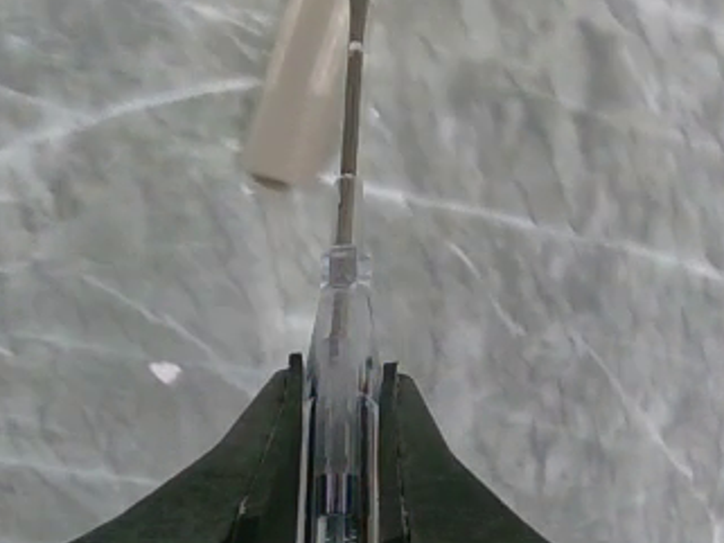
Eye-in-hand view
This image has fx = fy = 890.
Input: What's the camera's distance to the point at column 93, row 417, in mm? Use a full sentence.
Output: Along the camera's viewing axis, the point at column 93, row 417 is 297 millimetres out.
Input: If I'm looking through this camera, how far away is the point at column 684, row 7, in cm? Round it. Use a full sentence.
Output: Along the camera's viewing axis, the point at column 684, row 7 is 26 centimetres out.
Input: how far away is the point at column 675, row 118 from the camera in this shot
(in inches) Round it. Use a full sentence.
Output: The depth of the point at column 675, row 118 is 11 inches.
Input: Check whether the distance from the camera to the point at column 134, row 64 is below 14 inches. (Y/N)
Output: Y
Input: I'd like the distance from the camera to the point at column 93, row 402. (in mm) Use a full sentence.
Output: In camera coordinates, the point at column 93, row 402 has a depth of 294 millimetres.
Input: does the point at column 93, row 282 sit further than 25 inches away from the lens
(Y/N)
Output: N
